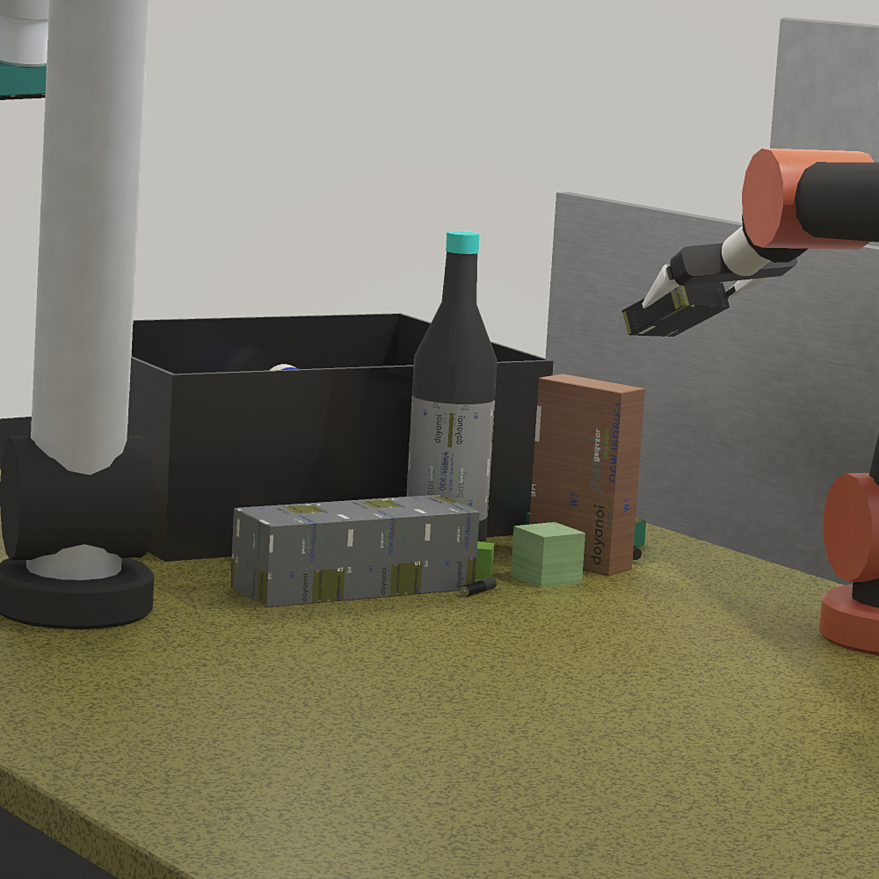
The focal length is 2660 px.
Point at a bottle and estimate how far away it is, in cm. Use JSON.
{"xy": [454, 391], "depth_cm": 239.9}
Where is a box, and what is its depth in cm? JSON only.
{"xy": [589, 465], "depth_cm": 242.3}
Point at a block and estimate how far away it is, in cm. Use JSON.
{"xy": [548, 554], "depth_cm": 236.6}
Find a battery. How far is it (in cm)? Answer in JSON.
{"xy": [477, 587], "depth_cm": 232.5}
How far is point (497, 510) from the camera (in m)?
2.55
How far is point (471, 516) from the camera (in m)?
2.33
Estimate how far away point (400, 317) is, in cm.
279.6
